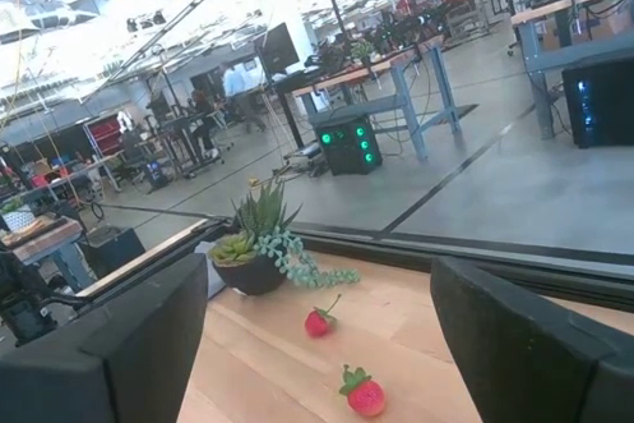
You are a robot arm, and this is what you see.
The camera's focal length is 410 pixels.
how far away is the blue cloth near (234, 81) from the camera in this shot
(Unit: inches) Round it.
approx. 160in
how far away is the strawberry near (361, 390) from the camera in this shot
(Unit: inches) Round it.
approx. 12in
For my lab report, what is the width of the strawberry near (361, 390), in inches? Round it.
approx. 1in
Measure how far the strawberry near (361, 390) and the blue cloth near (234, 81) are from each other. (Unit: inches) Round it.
approx. 160in
